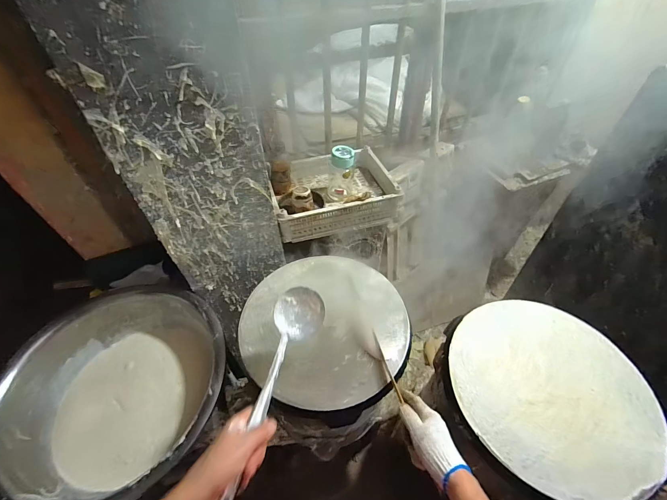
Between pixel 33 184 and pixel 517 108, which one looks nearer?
pixel 33 184

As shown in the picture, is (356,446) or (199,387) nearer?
(199,387)

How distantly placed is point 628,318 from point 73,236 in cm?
183.4

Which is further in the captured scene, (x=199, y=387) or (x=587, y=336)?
(x=199, y=387)

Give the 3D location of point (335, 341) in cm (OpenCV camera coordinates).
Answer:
(0.5, 19.9, 66.5)

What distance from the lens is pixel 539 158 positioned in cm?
119.3

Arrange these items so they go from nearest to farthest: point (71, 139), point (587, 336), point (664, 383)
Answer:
point (587, 336), point (71, 139), point (664, 383)

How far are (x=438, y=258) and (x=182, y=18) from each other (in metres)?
1.35

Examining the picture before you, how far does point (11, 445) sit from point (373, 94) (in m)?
1.76

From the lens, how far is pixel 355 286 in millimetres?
747

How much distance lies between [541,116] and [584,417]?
103.8cm

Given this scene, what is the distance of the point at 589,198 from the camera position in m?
1.01

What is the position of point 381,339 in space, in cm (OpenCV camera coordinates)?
(10.7, 20.1, 68.4)

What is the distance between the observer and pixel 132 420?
30.44 inches

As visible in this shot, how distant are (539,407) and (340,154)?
2.448 ft

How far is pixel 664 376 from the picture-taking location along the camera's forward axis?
100.4 centimetres

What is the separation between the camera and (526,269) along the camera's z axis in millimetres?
1363

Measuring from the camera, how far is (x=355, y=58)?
2.927 ft

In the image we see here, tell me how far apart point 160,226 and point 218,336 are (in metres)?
0.30

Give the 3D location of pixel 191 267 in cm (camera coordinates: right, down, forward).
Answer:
(-37.8, 4.7, 81.9)

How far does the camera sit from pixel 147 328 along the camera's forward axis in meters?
0.95

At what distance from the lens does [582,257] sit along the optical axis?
3.617 ft

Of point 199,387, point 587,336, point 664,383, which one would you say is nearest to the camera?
point 587,336
